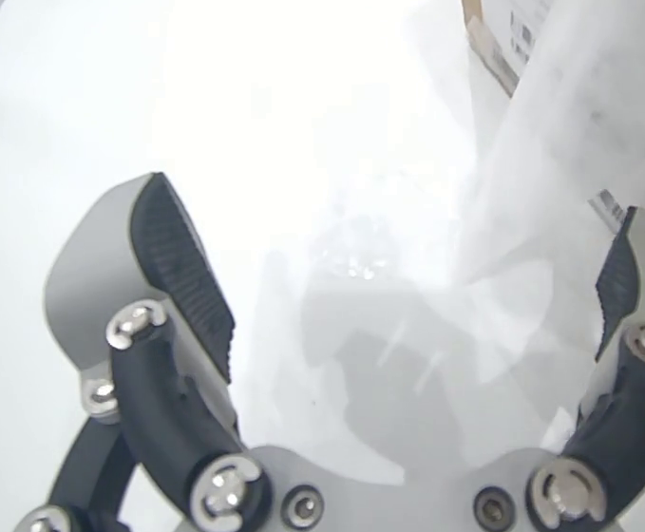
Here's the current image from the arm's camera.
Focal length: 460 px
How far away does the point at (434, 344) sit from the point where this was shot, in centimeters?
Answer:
16 centimeters or so.
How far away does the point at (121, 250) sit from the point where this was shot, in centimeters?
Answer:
8 centimeters or so.
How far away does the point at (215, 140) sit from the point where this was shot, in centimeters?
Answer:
22 centimeters or so.
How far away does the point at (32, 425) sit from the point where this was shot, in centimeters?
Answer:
22 centimeters or so.
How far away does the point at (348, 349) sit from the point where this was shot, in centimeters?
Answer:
17 centimeters or so.
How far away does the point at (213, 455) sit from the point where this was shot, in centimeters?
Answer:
7 centimeters or so.
